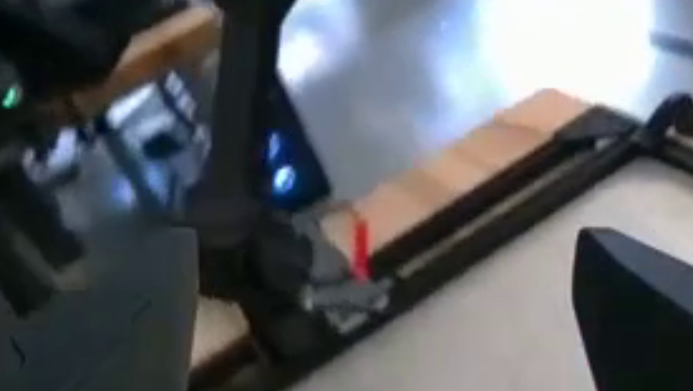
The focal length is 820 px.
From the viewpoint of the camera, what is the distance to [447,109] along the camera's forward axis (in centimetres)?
276.0

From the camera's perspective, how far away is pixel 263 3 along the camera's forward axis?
0.65m

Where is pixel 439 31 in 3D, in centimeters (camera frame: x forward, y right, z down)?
(328.4, 37.6, -66.8)

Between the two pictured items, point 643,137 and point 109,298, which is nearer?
point 109,298

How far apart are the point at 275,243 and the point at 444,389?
0.562ft

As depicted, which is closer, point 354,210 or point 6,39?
point 6,39

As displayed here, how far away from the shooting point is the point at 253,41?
642 millimetres

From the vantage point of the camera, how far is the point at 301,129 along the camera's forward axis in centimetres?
244.3

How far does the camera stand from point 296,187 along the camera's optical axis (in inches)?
97.89

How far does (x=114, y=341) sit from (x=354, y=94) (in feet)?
10.07

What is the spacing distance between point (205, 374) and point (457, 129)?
1992mm

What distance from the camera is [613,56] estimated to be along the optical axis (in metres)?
2.67

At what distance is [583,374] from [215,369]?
1.042ft

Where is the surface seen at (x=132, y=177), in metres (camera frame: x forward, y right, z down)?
(2.814, -0.740, -0.065)

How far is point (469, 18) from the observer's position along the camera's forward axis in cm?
327.5

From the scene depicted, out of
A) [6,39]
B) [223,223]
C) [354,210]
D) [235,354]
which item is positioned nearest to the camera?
[6,39]

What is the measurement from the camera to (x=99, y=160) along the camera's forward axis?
3.03m

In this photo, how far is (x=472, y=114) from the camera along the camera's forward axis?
268.6 cm

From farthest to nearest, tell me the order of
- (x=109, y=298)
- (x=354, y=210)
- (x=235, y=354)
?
1. (x=354, y=210)
2. (x=235, y=354)
3. (x=109, y=298)

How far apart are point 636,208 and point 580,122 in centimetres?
13.2

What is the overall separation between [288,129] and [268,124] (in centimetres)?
178.6

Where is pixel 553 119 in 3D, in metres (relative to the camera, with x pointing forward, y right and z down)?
(0.863, 0.217, -0.081)
